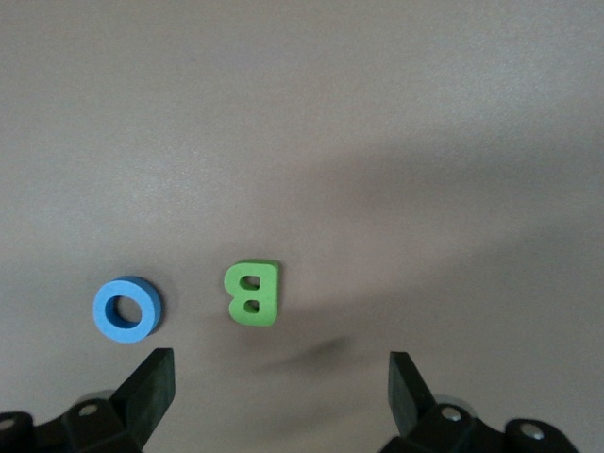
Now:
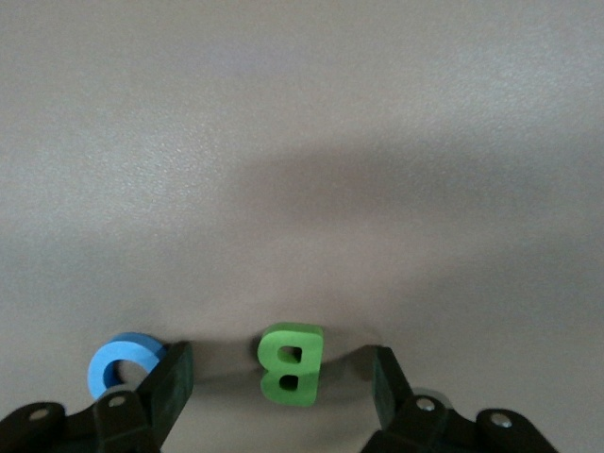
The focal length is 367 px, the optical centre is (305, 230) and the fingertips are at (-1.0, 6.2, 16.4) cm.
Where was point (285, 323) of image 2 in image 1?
[247, 259]
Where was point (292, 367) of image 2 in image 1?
[253, 293]
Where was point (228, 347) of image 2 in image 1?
[202, 280]
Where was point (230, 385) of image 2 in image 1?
[206, 313]
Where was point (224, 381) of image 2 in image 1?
[198, 308]
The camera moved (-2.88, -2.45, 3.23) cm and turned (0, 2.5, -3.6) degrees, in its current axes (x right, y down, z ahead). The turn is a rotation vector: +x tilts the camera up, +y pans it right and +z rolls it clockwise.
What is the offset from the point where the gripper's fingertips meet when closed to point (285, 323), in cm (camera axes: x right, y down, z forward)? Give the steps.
In image 1: (247, 259)
Lens distortion: small
Corrected for the turn = (247, 259) rotated by (0, -2.5, 3.6) degrees = (229, 255)
Disparity in y = 255 - 323 = -68 px
Pixels from centre = 255 - 230 = 25 px
Depth = (focal length × move down - pixels from centre × move ahead) / disparity = (367 × (-2.45) - 25 × 3.23) / (-68) = (-899.15 - 80.75) / (-68) = -979.9 / (-68) = 14.4 cm
Right of the camera = (x - centre x) × depth / focal length = (285 - 305) × 14.4 / 367 = -0.8 cm
Down from the camera = (y - centre y) × depth / focal length = (323 - 230) × 14.4 / 367 = 3.6 cm
Offset = (right, down, depth) - fingertips = (-0.8, 3.6, 14.4) - (-1.0, 6.2, 16.4) = (0.2, -2.6, -2.0) cm
Would the fingertips close on that exact spot? no
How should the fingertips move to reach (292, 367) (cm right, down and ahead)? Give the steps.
In image 1: (253, 293)
Lens distortion: small
Corrected for the turn = (253, 293) rotated by (0, -2.5, 3.6) degrees = (233, 290)
Disparity in y = 290 - 367 = -77 px
Pixels from centre = 290 - 230 = 60 px
Depth = (focal length × move down - pixels from centre × move ahead) / disparity = (367 × (-2.45) - 60 × 3.23) / (-77) = (-899.15 - 193.8) / (-77) = -1092.95 / (-77) = 14.2 cm
Right of the camera = (x - centre x) × depth / focal length = (292 - 305) × 14.2 / 367 = -0.5 cm
Down from the camera = (y - centre y) × depth / focal length = (367 - 230) × 14.2 / 367 = 5.3 cm
Offset = (right, down, depth) - fingertips = (-0.5, 5.3, 14.2) - (-1.0, 6.2, 16.4) = (0.5, -0.9, -2.2) cm
Would the fingertips close on that exact spot? maybe
